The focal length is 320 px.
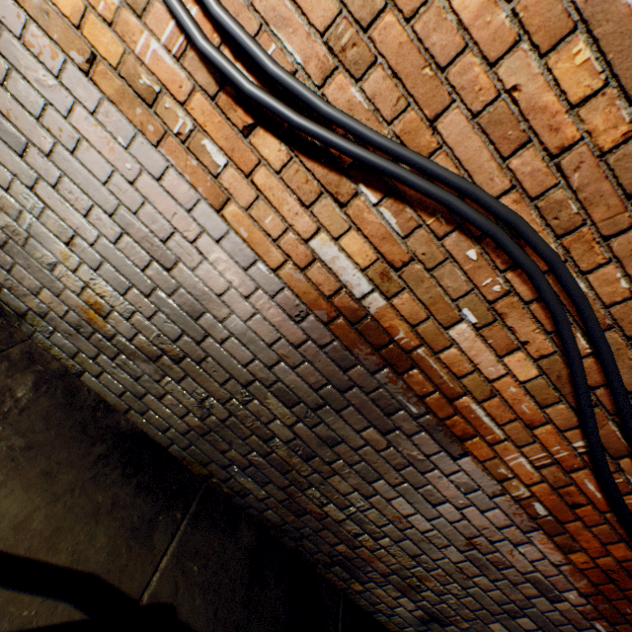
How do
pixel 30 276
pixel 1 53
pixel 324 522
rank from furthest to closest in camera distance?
1. pixel 324 522
2. pixel 30 276
3. pixel 1 53

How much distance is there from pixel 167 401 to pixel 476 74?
6.18ft

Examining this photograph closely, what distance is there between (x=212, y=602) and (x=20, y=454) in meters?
1.15

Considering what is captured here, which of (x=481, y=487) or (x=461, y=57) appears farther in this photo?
(x=481, y=487)

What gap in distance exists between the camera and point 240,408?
1647mm

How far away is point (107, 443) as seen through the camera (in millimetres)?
1656

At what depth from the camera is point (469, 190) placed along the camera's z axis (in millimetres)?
969

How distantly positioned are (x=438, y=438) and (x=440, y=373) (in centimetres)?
38

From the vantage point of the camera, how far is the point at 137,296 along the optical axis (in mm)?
1468

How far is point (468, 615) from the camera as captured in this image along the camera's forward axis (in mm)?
2062

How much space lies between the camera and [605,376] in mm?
1159

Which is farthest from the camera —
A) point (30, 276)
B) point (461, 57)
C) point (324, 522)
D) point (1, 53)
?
point (324, 522)

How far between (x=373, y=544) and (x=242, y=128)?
2.28m

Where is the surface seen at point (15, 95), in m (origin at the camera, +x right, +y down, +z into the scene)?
(-1.13, -0.83, 1.18)

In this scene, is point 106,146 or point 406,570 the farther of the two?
point 406,570

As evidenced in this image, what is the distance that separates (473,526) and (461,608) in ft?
2.70

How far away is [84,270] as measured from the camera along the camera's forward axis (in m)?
1.46

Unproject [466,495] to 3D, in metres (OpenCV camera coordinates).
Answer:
(0.78, 0.93, 1.63)

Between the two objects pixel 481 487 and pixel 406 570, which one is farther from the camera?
pixel 406 570

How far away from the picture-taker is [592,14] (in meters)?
0.75

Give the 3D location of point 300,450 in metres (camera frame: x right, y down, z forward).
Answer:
(-0.08, 0.73, 1.70)

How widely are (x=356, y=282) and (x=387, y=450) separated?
91 cm

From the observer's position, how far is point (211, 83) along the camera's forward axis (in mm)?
1050
